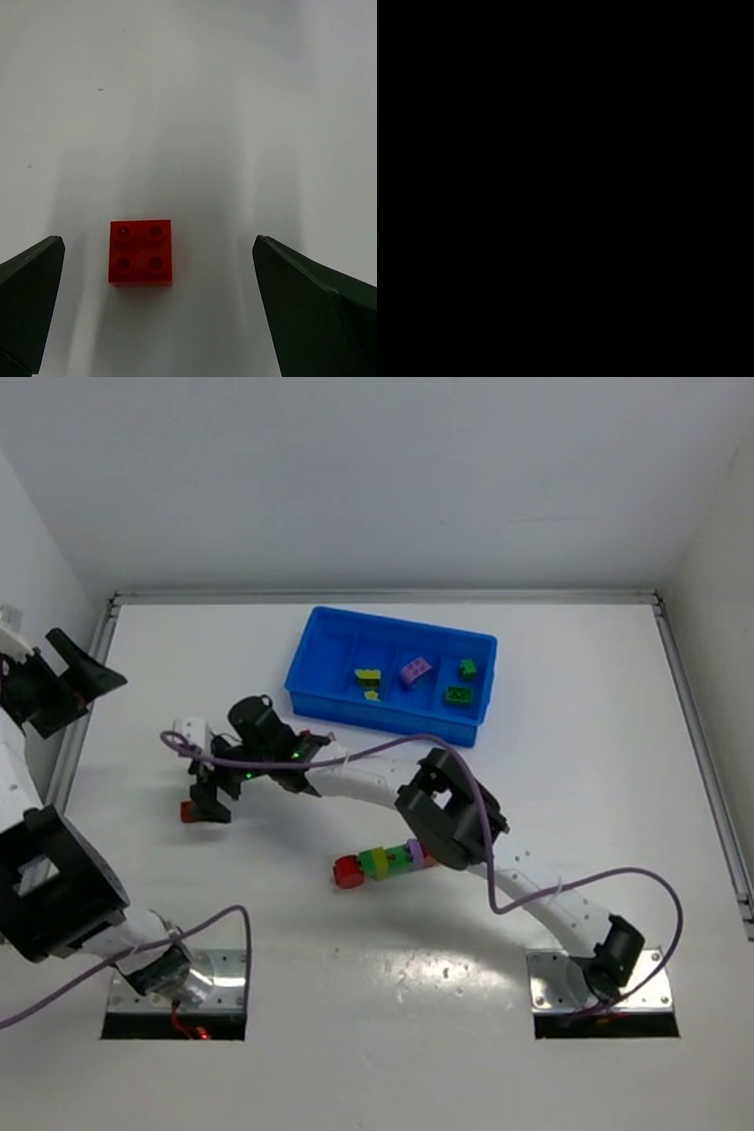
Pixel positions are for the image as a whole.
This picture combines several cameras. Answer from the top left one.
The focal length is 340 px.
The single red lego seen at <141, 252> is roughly 0.030 meters across.
